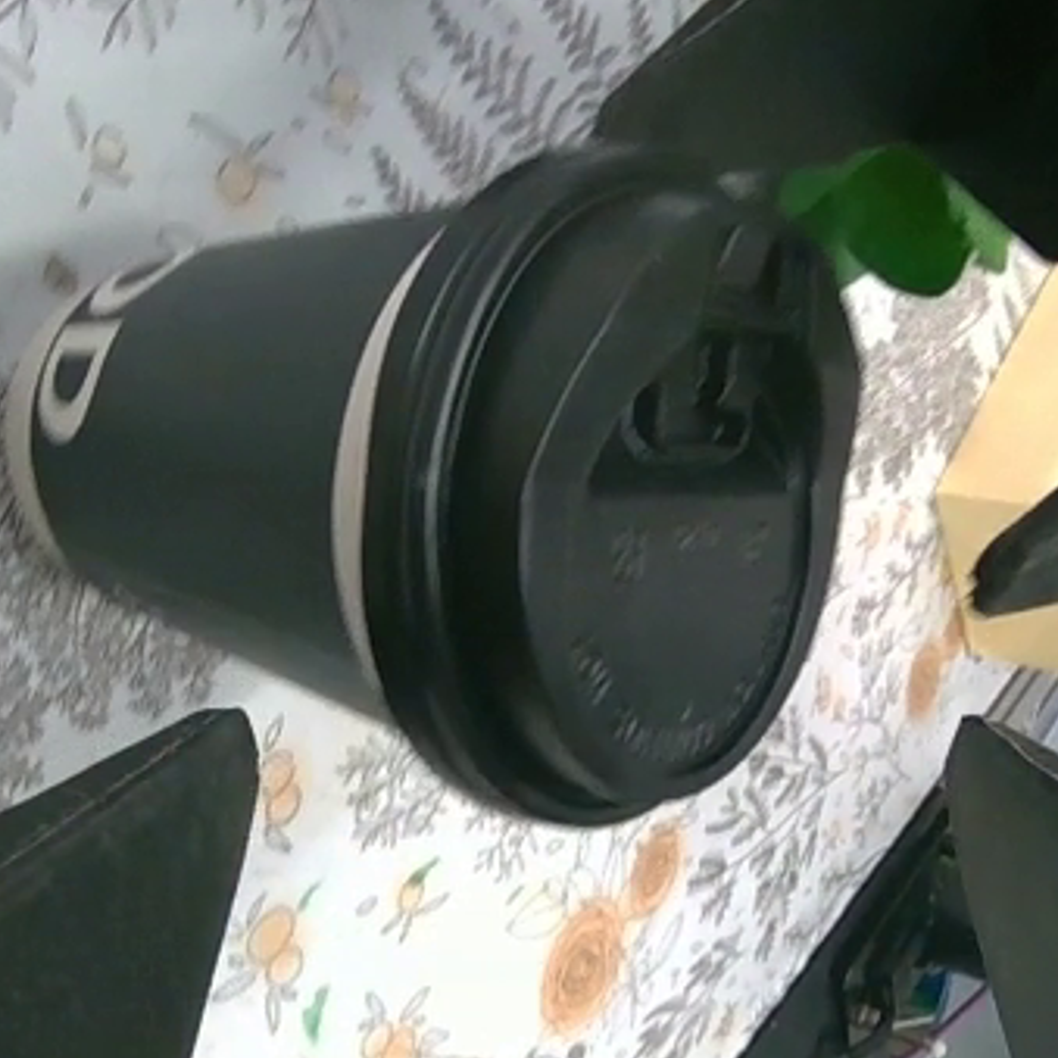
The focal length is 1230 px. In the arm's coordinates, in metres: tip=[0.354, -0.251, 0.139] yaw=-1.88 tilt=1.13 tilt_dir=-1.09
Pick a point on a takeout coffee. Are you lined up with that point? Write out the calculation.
Takeout coffee: at (488, 463)
Where the gripper would land if lowered straight down: (600, 745)
Gap right in the image ~ -0.019 m
Gap up in the image ~ 0.035 m
Image right, in the arm's axes = (cos(yaw), sin(yaw)) = (cos(-1.88), sin(-1.88)) = (-0.304, -0.953)
Image up, in the arm's axes = (-sin(yaw), cos(yaw)) = (0.953, -0.304)
Move = gap right * image right + gap up * image up = -0.019 * (-0.304, -0.953) + 0.035 * (0.953, -0.304) = (0.039, 0.007) m
New position = tip + move = (0.354, -0.251) + (0.039, 0.007) = (0.393, -0.244) m
Length of the move = sqrt(0.039**2 + 0.007**2) = 0.040 m
Lined up (within 0.02 m)? 0.040 >= 0.02, so no
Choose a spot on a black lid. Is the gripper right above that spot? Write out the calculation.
Black lid: at (607, 469)
Where the gripper would land if lowered straight down: (600, 745)
Gap right in the image ~ -0.003 m
Gap up in the image ~ 0.034 m
Image right, in the arm's axes = (cos(yaw), sin(yaw)) = (cos(-1.88), sin(-1.88)) = (-0.304, -0.953)
Image up, in the arm's axes = (-sin(yaw), cos(yaw)) = (0.953, -0.304)
Move = gap right * image right + gap up * image up = -0.003 * (-0.304, -0.953) + 0.034 * (0.953, -0.304) = (0.033, -0.007) m
New position = tip + move = (0.354, -0.251) + (0.033, -0.007) = (0.387, -0.258) m
Length of the move = sqrt(0.033**2 + (-0.007)**2) = 0.034 m
Lined up (within 0.02 m)? 0.034 >= 0.02, so no
